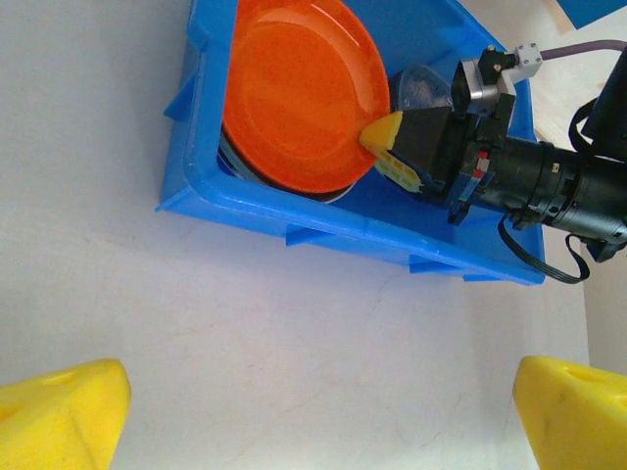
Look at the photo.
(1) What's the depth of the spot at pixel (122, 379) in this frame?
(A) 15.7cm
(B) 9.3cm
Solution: (B) 9.3cm
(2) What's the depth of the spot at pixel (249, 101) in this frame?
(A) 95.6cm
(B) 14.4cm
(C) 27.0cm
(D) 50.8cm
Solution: (C) 27.0cm
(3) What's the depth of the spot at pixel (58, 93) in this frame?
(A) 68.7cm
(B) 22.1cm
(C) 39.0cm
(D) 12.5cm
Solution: (B) 22.1cm
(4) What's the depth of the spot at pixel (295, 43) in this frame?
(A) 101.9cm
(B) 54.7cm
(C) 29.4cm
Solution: (C) 29.4cm
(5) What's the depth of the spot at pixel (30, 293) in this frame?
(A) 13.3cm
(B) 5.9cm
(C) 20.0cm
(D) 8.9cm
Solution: (C) 20.0cm
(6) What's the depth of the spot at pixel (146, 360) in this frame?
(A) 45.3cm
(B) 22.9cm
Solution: (B) 22.9cm
